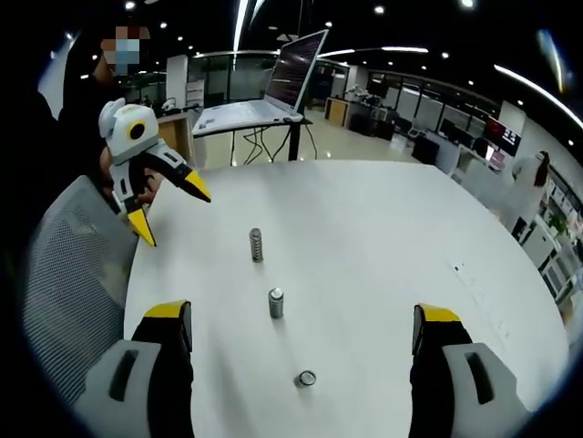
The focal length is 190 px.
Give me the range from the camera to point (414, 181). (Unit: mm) 595 millimetres
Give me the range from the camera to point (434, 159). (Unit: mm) 3274 millimetres
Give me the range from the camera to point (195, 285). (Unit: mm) 231 millimetres
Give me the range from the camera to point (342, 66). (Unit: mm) 4485 millimetres
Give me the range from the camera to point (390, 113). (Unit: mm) 4201 millimetres
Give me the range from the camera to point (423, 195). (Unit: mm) 518 millimetres
